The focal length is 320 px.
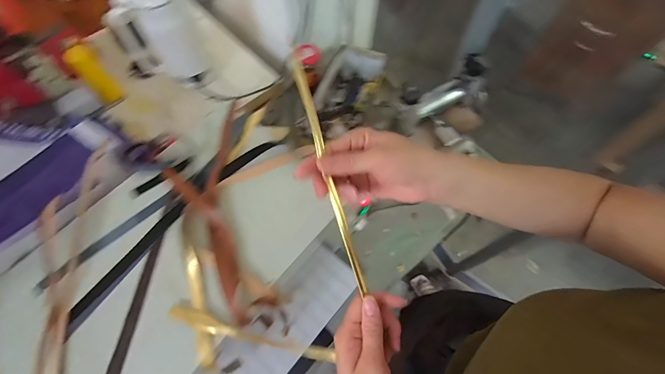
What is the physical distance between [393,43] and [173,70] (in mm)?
718

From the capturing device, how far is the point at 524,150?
1.732m

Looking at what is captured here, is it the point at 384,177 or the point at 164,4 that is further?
the point at 164,4

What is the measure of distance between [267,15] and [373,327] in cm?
86.9

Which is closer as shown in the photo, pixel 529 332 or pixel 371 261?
pixel 529 332

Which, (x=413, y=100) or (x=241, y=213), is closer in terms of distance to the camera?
(x=241, y=213)

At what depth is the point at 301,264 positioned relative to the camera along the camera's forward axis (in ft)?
2.375

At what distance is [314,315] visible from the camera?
0.667m

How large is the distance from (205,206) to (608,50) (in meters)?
1.656

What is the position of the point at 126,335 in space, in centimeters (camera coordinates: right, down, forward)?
(-26.6, 19.1, 41.6)

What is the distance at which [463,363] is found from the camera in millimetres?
356

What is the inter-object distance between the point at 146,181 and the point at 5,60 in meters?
0.502

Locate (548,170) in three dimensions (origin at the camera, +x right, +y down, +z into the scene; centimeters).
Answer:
(24.0, -1.8, 35.9)

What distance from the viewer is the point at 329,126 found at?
0.856 m

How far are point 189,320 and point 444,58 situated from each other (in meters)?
0.992

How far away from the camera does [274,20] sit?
0.879 metres

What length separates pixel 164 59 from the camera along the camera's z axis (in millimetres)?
800

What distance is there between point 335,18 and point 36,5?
5.100 feet

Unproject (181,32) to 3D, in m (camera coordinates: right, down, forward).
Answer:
(-0.348, -0.355, 0.743)

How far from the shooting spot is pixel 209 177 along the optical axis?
1.652ft

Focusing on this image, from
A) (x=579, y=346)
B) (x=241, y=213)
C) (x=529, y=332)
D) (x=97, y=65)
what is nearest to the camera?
(x=579, y=346)

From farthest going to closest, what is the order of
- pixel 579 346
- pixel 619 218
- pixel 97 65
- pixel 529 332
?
pixel 97 65
pixel 619 218
pixel 529 332
pixel 579 346

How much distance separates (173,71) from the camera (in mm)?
825
